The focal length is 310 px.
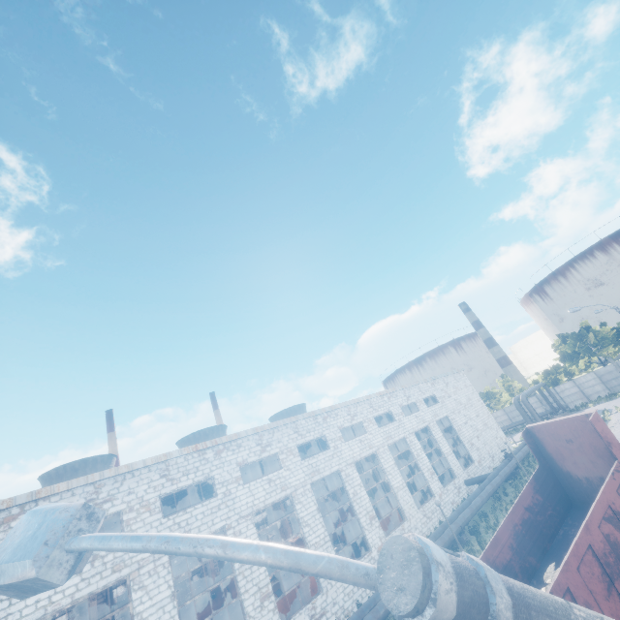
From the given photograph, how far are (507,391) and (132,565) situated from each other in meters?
61.4

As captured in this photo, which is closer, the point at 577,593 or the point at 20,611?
the point at 577,593

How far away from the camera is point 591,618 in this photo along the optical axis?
1.38 meters

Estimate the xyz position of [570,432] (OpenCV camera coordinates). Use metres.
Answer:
(8.18, 3.85, 9.75)

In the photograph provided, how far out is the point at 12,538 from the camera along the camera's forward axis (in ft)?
6.66

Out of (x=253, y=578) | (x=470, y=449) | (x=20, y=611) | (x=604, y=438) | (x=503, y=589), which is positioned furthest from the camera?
(x=470, y=449)

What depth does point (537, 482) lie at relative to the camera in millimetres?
10586

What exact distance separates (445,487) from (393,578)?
1294 inches

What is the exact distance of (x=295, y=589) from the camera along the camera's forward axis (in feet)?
62.8

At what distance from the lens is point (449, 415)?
115ft

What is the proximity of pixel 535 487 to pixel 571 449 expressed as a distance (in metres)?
1.85

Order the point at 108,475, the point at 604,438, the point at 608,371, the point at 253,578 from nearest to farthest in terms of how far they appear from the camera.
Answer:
the point at 604,438 < the point at 108,475 < the point at 253,578 < the point at 608,371

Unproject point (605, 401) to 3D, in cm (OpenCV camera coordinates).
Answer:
(4016, 1242, 4206)

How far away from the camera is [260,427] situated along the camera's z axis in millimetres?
20656

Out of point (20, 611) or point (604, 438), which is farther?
point (20, 611)

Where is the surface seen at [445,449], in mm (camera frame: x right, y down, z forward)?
(13507, 13895, 30984)

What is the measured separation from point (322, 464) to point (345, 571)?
909 inches

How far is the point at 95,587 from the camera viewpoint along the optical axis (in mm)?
12641

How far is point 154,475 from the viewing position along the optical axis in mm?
16000

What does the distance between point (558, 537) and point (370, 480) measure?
37393mm

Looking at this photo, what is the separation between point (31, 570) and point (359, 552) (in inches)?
1111

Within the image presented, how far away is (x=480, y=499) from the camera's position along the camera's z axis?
2269cm

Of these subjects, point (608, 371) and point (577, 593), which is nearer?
point (577, 593)
